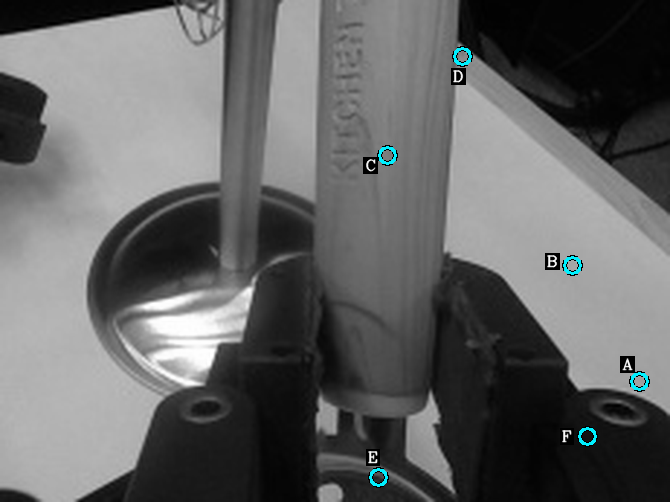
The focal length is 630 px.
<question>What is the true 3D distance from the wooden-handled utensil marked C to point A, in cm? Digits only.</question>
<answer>29.2</answer>
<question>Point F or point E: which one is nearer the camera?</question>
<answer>point F</answer>
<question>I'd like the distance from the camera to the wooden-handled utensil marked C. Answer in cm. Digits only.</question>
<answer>9.3</answer>
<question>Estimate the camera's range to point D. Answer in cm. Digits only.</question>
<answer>54.9</answer>
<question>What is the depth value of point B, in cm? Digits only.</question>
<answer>37.9</answer>
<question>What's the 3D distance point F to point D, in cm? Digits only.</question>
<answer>52.2</answer>
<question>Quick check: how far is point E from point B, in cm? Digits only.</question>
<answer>31.9</answer>
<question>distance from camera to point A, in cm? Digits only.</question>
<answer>33.0</answer>
